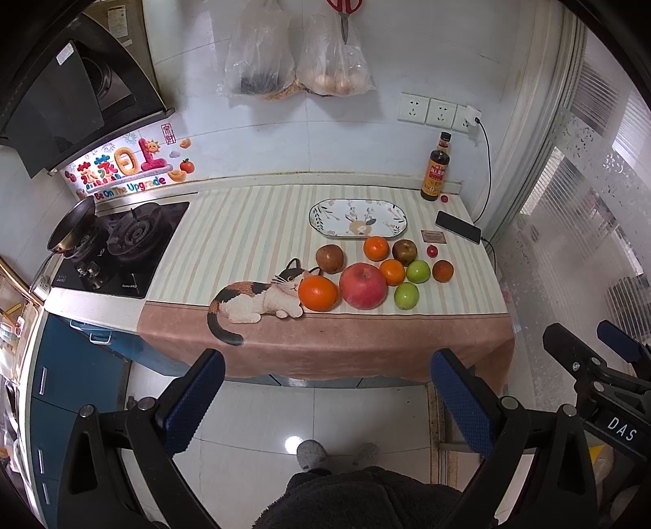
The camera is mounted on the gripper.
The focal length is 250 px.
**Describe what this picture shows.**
A kitchen counter with a striped cloth holds assorted fruit, a patterned plate, a bottle and a phone beside a black stove, with black robot arms in the foreground.

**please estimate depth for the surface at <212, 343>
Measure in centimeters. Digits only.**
49.4

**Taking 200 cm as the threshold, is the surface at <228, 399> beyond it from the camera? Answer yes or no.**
No.

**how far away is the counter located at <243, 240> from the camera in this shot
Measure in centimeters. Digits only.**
65.6

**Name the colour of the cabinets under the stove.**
Dark blue

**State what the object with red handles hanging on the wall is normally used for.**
It is normally used for cutting things.

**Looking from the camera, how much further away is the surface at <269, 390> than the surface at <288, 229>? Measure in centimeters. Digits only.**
44.0

